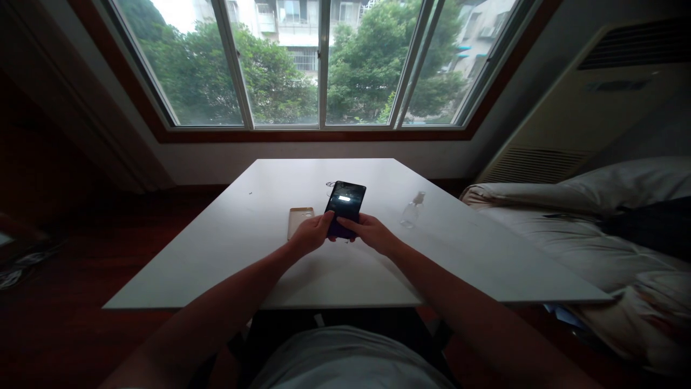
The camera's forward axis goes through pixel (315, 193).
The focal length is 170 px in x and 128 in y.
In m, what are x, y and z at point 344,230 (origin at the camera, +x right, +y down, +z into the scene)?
(0.062, 0.106, 0.365)

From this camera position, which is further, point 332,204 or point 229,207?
point 229,207

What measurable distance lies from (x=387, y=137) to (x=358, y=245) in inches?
72.28

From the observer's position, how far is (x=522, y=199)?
3.767 ft

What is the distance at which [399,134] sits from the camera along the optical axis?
5.885 feet

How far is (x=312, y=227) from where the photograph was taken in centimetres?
34.1

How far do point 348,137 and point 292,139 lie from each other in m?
0.584

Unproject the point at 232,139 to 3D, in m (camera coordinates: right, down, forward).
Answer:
(-0.864, -0.742, 1.756)

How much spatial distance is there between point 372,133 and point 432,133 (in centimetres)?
70.6

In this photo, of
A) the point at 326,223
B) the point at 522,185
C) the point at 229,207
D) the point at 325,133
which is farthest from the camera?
the point at 325,133

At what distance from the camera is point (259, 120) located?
19.439ft

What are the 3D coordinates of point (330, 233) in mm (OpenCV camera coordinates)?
(32, 114, 361)

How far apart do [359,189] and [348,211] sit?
0.073 m

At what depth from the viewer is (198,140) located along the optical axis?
1748 millimetres

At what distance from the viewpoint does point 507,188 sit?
1.200 meters

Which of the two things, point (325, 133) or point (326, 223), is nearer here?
point (326, 223)

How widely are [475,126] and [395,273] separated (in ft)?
7.965

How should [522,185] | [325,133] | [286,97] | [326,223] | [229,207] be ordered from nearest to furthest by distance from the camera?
[326,223] < [229,207] < [522,185] < [325,133] < [286,97]

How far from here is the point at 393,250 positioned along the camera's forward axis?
311 millimetres

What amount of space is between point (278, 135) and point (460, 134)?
1.984 metres

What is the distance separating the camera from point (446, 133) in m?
1.866

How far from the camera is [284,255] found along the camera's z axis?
0.310 meters

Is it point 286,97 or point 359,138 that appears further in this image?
point 286,97
